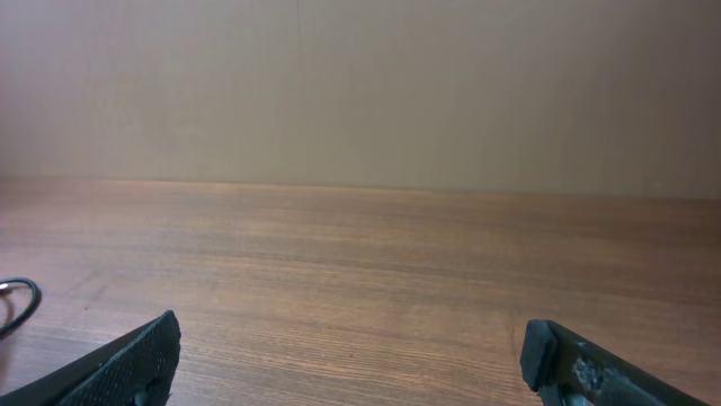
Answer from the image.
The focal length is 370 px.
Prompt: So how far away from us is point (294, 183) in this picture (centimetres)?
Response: 68.4 cm

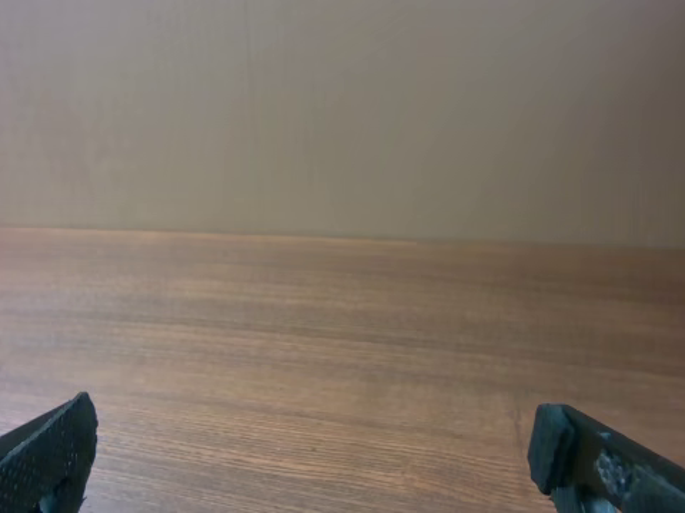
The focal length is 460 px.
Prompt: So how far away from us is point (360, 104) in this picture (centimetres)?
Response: 57.5 cm

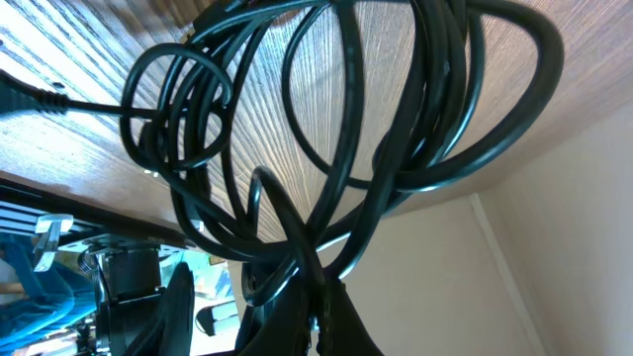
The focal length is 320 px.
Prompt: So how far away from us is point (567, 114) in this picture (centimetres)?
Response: 47.2 cm

